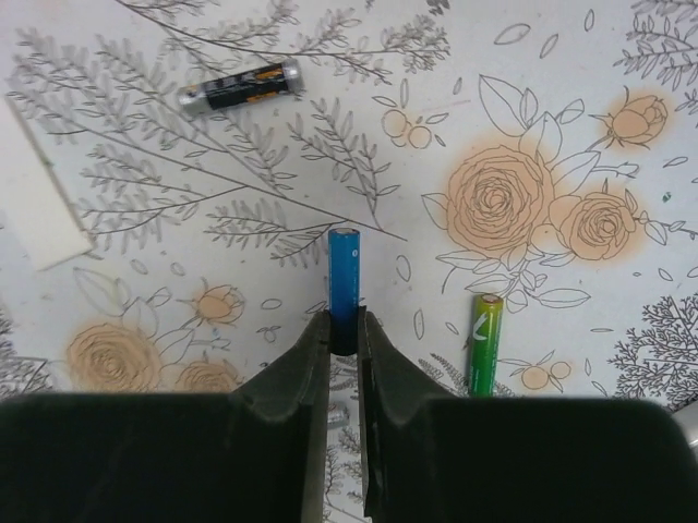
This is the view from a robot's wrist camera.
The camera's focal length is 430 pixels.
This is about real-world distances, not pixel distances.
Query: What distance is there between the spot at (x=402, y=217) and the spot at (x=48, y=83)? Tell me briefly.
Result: 13.8 cm or so.
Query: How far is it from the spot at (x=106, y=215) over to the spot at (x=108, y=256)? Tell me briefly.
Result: Close to 1.7 cm.
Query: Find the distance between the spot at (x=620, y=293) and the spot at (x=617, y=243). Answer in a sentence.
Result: It's about 2.1 cm.
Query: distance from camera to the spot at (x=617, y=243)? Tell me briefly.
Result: Roughly 16.5 cm from the viewpoint.
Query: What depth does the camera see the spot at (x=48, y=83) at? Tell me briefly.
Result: Roughly 15.3 cm.
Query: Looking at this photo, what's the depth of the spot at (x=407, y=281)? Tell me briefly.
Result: About 17.0 cm from the camera.
